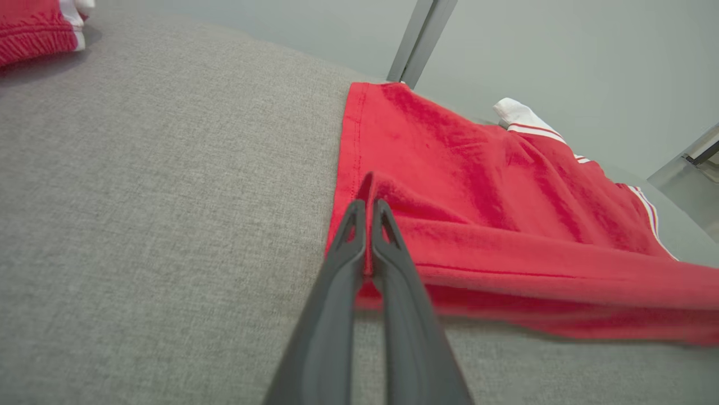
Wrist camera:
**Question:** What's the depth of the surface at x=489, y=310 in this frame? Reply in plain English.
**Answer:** The estimated depth of the surface at x=489, y=310 from the camera is 15.9 cm.

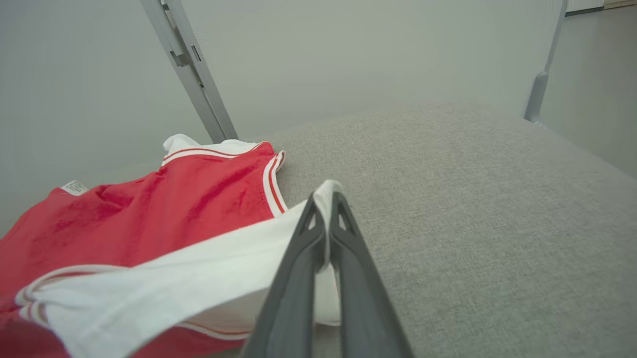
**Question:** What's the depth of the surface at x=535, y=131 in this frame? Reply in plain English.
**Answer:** The estimated depth of the surface at x=535, y=131 from the camera is 28.4 cm.

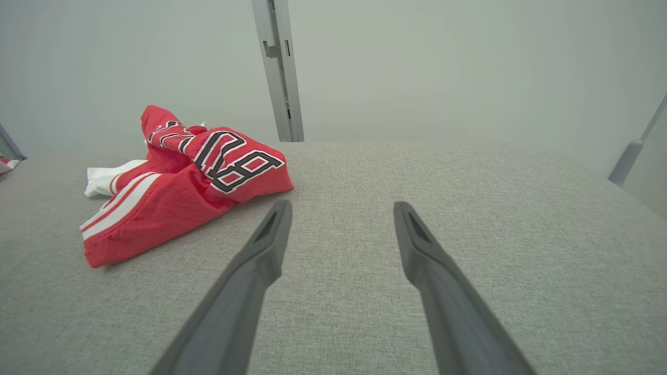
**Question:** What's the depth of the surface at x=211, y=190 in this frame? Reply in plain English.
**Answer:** The estimated depth of the surface at x=211, y=190 from the camera is 24.0 cm.

